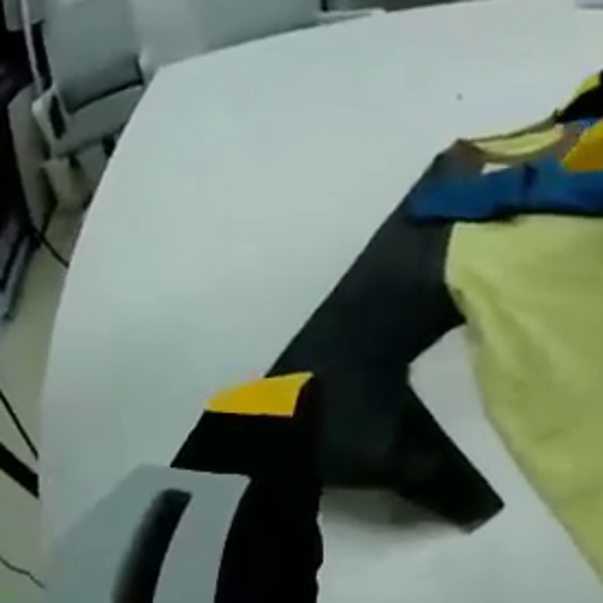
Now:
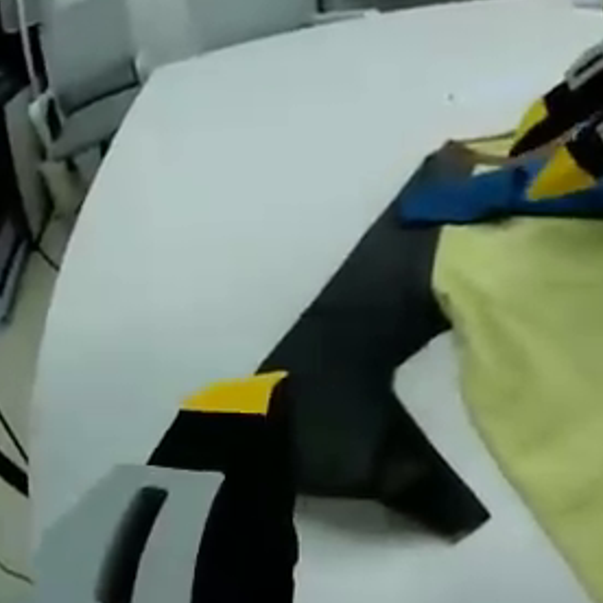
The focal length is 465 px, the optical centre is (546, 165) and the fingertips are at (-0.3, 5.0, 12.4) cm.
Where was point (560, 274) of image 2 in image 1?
[570, 270]
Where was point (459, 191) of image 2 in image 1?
[469, 189]
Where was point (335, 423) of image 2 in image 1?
[352, 415]
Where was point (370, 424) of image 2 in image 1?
[386, 417]
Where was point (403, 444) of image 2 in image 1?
[420, 436]
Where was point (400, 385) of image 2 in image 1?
[416, 379]
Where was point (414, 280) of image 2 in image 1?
[427, 276]
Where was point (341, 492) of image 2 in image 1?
[358, 482]
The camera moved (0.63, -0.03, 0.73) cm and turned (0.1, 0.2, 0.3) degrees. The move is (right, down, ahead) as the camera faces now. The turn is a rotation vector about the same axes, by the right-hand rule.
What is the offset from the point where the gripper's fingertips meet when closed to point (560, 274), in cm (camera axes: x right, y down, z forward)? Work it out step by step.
Same point in image 1: (570, 270)
Lens distortion: small
With the camera's turn undone = (570, 270) rotated by (-0.1, -0.2, -0.3) degrees = (569, 271)
Parallax in x = 569 - 560 = 9 px, too small to triangulate
Depth ≈ 30.0 cm
Right of the camera = (x - centre x) * depth / focal length = (560 - 546) * 30.0 / 465 = 0.9 cm
Down from the camera = (y - centre y) * depth / focal length = (274 - 165) * 30.0 / 465 = 7.0 cm
From the fingertips = (right, down, depth) - fingertips = (0.9, 7.0, 30.0) - (-0.3, 5.0, 12.4) = (1.2, 2.0, 17.6) cm
Between the fingers? no
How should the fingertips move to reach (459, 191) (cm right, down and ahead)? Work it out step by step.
Same point in image 1: (469, 189)
Lens distortion: small
With the camera's turn undone = (469, 189) rotated by (-0.1, -0.2, -0.3) degrees = (467, 190)
Parallax in x = 467 - 459 = 8 px, too small to triangulate
Depth ≈ 36.5 cm
Right of the camera = (x - centre x) * depth / focal length = (459 - 546) * 36.5 / 465 = -6.8 cm
Down from the camera = (y - centre y) * depth / focal length = (191 - 165) * 36.5 / 465 = 2.0 cm
From the fingertips = (right, down, depth) - fingertips = (-6.8, 2.0, 36.5) - (-0.3, 5.0, 12.4) = (-6.5, -3.0, 24.1) cm
Between the fingers? no
